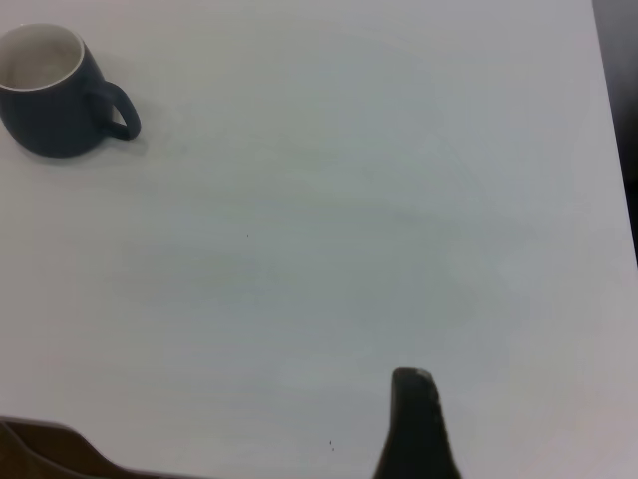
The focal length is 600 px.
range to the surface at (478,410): 0.46 metres
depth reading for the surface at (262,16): 0.66 metres
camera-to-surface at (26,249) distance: 0.51 metres
